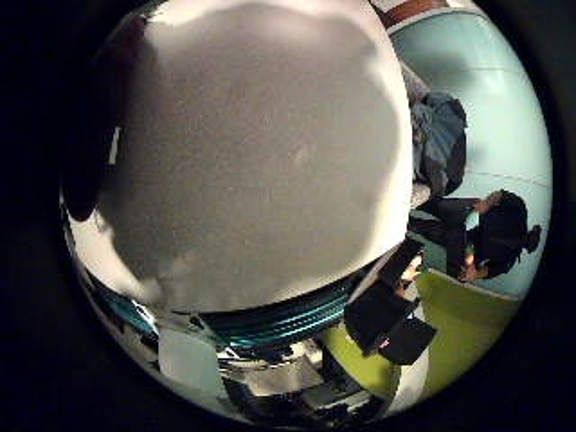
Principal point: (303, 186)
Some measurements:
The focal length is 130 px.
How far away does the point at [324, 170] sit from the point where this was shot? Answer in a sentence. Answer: Along the camera's viewing axis, the point at [324, 170] is 10.1 cm out.
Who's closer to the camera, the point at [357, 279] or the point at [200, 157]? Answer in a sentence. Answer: The point at [357, 279] and the point at [200, 157] differ in depth, and the closer of them is the point at [200, 157].
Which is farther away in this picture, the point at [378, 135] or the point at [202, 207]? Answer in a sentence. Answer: Between the point at [202, 207] and the point at [378, 135], the one that lies farther from the camera is the point at [378, 135].
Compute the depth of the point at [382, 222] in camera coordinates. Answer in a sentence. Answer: Measured from the camera, the point at [382, 222] is 14.3 cm away.
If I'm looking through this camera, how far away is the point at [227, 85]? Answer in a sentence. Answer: From the lens, the point at [227, 85] is about 6.6 cm away.
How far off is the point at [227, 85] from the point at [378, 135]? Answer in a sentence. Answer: In the real scene, the point at [378, 135] and the point at [227, 85] are separated by 14.1 cm, point to point.
